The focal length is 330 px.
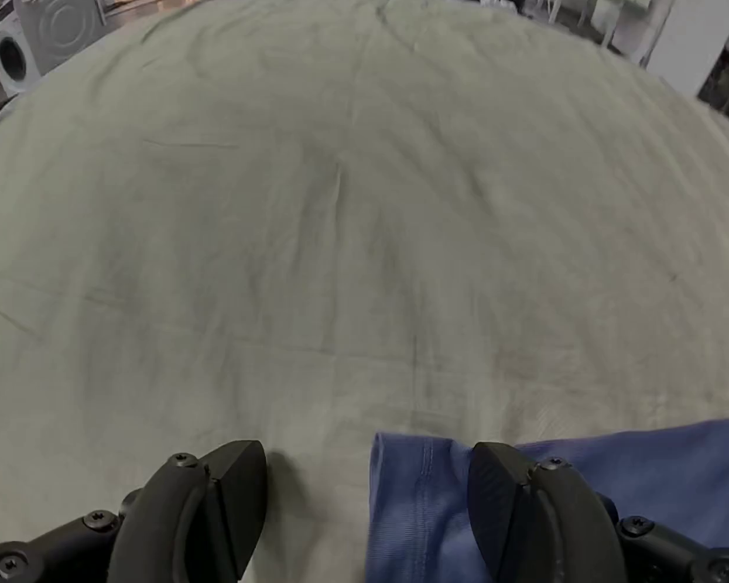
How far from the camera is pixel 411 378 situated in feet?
0.38

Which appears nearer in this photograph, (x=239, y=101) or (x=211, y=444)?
(x=211, y=444)

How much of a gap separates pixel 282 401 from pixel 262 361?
17mm

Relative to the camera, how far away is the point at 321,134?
7.48 inches

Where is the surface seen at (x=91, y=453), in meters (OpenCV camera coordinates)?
(-0.108, 0.063, 0.092)

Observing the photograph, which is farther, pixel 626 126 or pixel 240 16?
pixel 240 16

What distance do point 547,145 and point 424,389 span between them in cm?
20.0

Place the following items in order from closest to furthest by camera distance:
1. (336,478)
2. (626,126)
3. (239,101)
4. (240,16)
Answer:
(336,478) < (239,101) < (626,126) < (240,16)

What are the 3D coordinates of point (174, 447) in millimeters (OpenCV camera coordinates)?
(-68, 55, 98)

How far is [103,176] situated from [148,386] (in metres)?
0.16

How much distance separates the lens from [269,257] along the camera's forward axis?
14.1 cm

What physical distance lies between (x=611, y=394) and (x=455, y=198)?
0.400 ft

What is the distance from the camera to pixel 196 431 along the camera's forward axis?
102mm

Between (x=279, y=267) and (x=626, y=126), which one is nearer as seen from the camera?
(x=279, y=267)

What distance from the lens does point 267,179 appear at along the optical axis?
0.548 ft

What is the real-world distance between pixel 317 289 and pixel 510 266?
8.7 cm

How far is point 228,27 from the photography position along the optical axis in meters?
0.34

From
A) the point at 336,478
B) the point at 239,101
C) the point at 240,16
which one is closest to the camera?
the point at 336,478

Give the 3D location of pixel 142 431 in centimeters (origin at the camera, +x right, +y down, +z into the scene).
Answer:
(-8.3, 5.2, 10.0)

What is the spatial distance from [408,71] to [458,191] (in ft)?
0.53

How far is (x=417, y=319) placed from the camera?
0.422 feet

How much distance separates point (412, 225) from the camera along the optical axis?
6.05 inches

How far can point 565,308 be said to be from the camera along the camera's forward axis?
0.441 feet
